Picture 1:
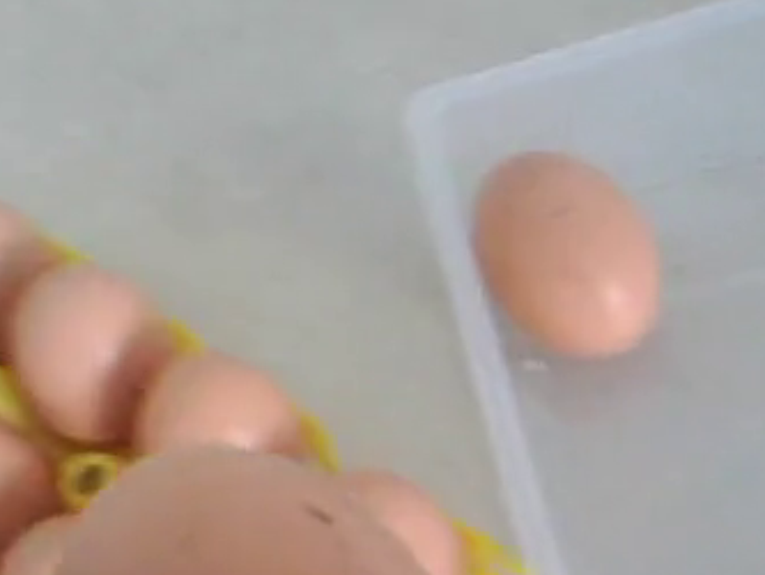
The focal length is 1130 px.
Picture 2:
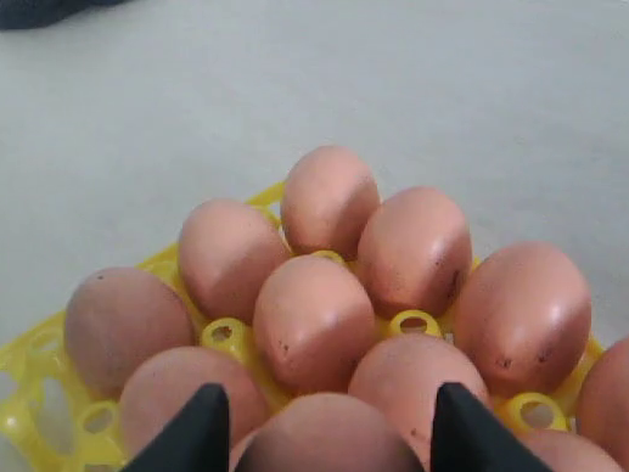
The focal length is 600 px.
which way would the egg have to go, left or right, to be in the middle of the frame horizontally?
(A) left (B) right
(A)

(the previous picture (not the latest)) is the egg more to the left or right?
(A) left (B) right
(B)

